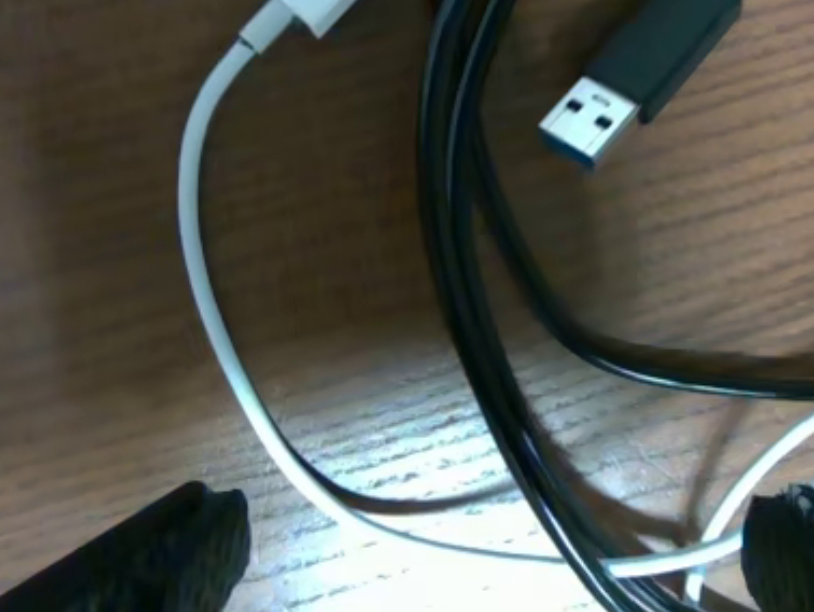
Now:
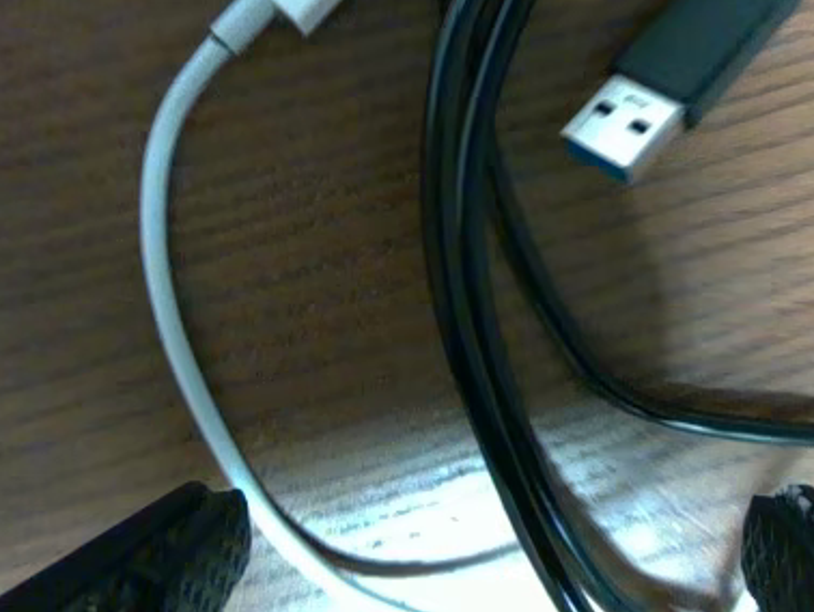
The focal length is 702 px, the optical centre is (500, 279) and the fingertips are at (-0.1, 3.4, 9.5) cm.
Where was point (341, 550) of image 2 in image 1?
[347, 489]
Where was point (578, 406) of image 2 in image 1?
[556, 362]
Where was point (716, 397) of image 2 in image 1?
[677, 356]
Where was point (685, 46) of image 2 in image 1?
[642, 54]
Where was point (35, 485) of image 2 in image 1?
[83, 427]
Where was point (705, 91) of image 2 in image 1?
[659, 92]
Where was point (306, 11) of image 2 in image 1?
[319, 19]
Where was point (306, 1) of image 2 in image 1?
[319, 10]
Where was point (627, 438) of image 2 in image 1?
[599, 391]
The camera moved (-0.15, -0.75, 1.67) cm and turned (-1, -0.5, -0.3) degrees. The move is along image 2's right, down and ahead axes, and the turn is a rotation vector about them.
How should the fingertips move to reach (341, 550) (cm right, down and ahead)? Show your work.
Same point in image 1: (347, 489)
Lens distortion: small
Corrected for the turn = (347, 489) rotated by (1, 0.5, 0.3) degrees = (353, 475)
Parallax in y = 475 - 550 = -75 px
Pixels from centre = 475 - 279 = 196 px
Depth = (focal length × move down - pixels from centre × move ahead) / parallax = (702 × (-0.75) - 196 × 1.67) / (-75) = (-526.5 - 327.32) / (-75) = -853.82 / (-75) = 11.4 cm
Right of the camera = (x - centre x) × depth / focal length = (341 - 500) × 11.4 / 702 = -2.6 cm
Down from the camera = (y - centre y) × depth / focal length = (550 - 279) × 11.4 / 702 = 4.4 cm
From the fingertips = (right, down, depth) - fingertips = (-2.6, 4.4, 11.4) - (-0.1, 3.4, 9.5) = (-2.5, 1.0, 1.9) cm
Between the fingers? maybe
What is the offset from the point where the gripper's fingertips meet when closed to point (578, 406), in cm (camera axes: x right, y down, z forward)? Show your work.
Same point in image 1: (556, 362)
Lens distortion: small
Corrected for the turn = (556, 362) rotated by (1, 0.5, 0.3) degrees = (562, 350)
Parallax in y = 350 - 406 = -56 px
Pixels from centre = 350 - 279 = 71 px
Depth = (focal length × move down - pixels from centre × move ahead) / parallax = (702 × (-0.75) - 71 × 1.67) / (-56) = (-526.5 - 118.57) / (-56) = -645.07 / (-56) = 11.5 cm
Right of the camera = (x - centre x) × depth / focal length = (578 - 500) × 11.5 / 702 = 1.3 cm
Down from the camera = (y - centre y) × depth / focal length = (406 - 279) × 11.5 / 702 = 2.1 cm
From the fingertips = (right, down, depth) - fingertips = (1.3, 2.1, 11.5) - (-0.1, 3.4, 9.5) = (1.4, -1.3, 2.0) cm
Between the fingers? no
